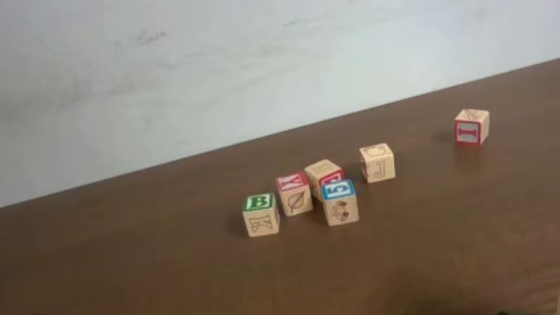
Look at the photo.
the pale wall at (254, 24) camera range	57.2 centimetres.
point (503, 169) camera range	44.0 centimetres.
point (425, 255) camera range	35.0 centimetres.
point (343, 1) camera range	58.1 centimetres.
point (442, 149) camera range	50.1 centimetres.
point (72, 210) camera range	55.7 centimetres.
